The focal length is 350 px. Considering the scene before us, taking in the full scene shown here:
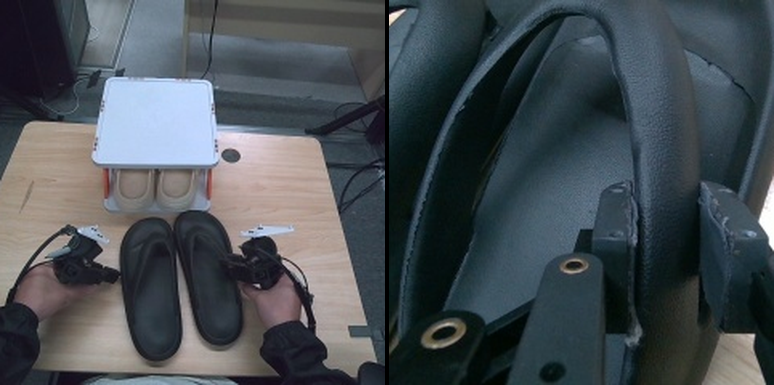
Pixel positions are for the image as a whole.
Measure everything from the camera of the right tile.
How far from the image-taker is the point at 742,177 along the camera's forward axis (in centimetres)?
11.0

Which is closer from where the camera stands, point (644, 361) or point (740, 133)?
point (644, 361)

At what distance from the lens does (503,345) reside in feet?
0.22

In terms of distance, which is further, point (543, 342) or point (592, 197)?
point (592, 197)

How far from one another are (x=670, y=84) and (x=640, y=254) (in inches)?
1.70

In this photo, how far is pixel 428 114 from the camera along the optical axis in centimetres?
11.9

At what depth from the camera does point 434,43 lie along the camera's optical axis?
118 mm

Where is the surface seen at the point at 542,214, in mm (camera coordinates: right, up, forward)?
(-17, -10, 162)

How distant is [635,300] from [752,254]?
29mm

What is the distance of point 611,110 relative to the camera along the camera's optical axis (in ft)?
0.53

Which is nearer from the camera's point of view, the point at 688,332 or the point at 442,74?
the point at 688,332

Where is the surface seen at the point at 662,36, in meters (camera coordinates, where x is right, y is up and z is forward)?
(0.021, 0.041, 0.088)

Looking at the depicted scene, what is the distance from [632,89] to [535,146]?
93mm

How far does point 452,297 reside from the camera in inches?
6.76

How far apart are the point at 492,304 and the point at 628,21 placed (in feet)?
0.41

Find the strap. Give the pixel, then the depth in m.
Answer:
(662, 161), 0.084 m

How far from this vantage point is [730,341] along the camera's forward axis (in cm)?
11.0

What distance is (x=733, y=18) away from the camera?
0.448ft
